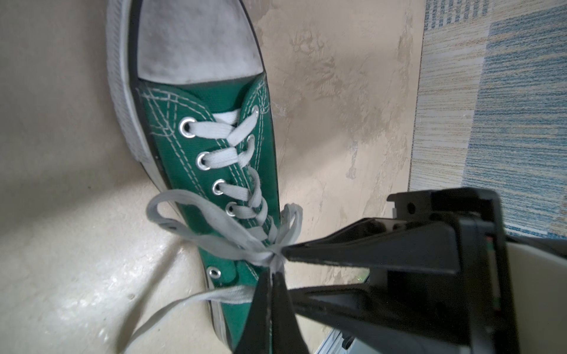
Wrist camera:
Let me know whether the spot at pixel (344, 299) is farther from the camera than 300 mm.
no
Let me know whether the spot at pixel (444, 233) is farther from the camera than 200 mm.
no
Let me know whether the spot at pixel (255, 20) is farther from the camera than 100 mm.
yes
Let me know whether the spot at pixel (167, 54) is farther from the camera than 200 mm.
no
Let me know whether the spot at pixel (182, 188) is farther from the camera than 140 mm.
no
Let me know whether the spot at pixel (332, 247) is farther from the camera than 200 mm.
no
